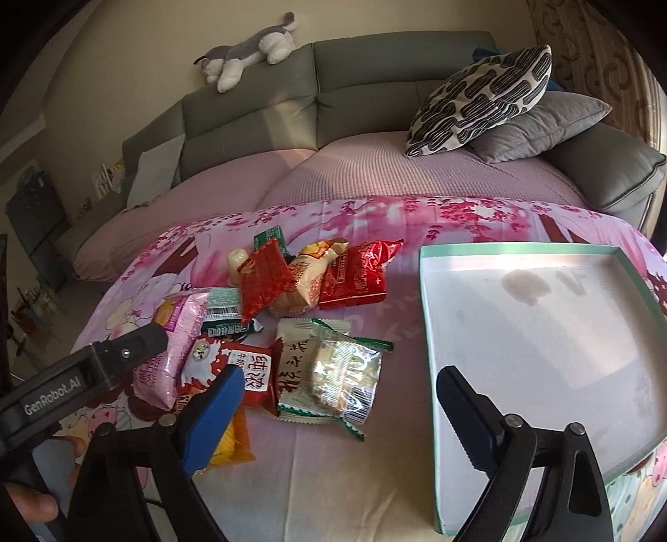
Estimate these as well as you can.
Weighing the spot at pixel (482, 458) against the spot at pixel (250, 175) for camera distance, the nearer is the spot at pixel (482, 458).
Between the spot at pixel (246, 213) and the spot at pixel (224, 169), the one more in the foreground is the spot at pixel (246, 213).
Looking at the spot at pixel (271, 158) and the spot at pixel (297, 172), what sits nearer the lens is the spot at pixel (297, 172).
The camera is separated from the spot at pixel (202, 331) by 20.9 centimeters.
As the crow flies, the spot at pixel (246, 213) to the spot at pixel (482, 458) is 50.9 centimeters.
